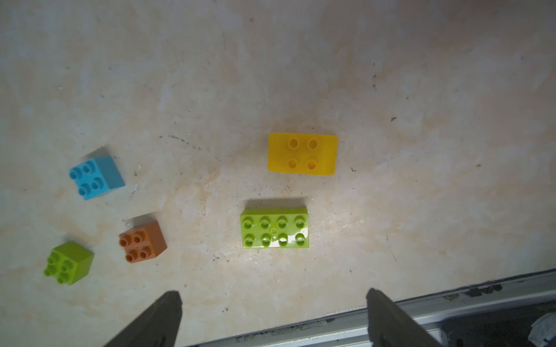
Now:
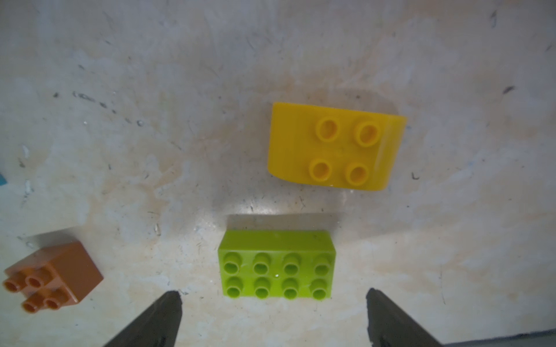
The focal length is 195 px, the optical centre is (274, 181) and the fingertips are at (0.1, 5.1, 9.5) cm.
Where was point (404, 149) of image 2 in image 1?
[343, 154]
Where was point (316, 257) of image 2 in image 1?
[296, 217]
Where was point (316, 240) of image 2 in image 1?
[298, 210]
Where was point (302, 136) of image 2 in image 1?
[281, 147]
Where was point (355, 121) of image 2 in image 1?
[306, 138]
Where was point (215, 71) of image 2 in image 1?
[239, 120]
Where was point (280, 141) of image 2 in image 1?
[271, 151]
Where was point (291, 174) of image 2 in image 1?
[278, 167]
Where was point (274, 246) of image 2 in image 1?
[271, 213]
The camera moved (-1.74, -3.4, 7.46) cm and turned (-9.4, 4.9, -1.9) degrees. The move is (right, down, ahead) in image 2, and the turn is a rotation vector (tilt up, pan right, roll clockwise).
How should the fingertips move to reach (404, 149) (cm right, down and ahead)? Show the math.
In image 1: (343, 154)
Lens distortion: small
Corrected for the turn = (343, 154) rotated by (9.4, -4.9, 1.9) degrees = (328, 124)
Shift in x = 328 − 404 = -76 px
Pixels from centre = 328 − 274 = 54 px
Depth = (focal length × move right − pixels from centre × move ahead) ÷ shift = (195 × (-1.74) − 54 × 7.46) ÷ (-76) = (-339.3 − 402.84) ÷ (-76) = -742.14 ÷ (-76) = 9.8 cm
Right of the camera = (x − centre x) × depth ÷ focal length = (404 − 274) × 9.8 ÷ 195 = 6.5 cm
Down from the camera = (y − centre y) × depth ÷ focal length = (149 − 181) × 9.8 ÷ 195 = -1.6 cm
Offset = (right, down, depth) − fingertips = (6.5, -1.6, 9.8) − (0.1, 5.1, 9.5) = (6.4, -6.7, 0.3) cm
Is that point where the fingertips would close? no
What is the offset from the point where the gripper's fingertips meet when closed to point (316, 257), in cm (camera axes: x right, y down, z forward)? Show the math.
In image 1: (296, 217)
Lens distortion: small
Corrected for the turn = (296, 217) rotated by (9.4, -4.9, 1.9) degrees = (278, 185)
Shift in y = 185 − 257 = -72 px
Pixels from centre = 185 − 181 = 4 px
Depth = (focal length × move down − pixels from centre × move ahead) ÷ shift = (195 × (-3.4) − 4 × 7.46) ÷ (-72) = (-663 − 29.84) ÷ (-72) = -692.84 ÷ (-72) = 9.6 cm
Right of the camera ≈ 2.1 cm
Down from the camera ≈ 3.5 cm
Offset = (right, down, depth) − fingertips = (2.1, 3.5, 9.6) − (0.1, 5.1, 9.5) = (2.0, -1.6, 0.1) cm
Is that point where the fingertips would close? maybe
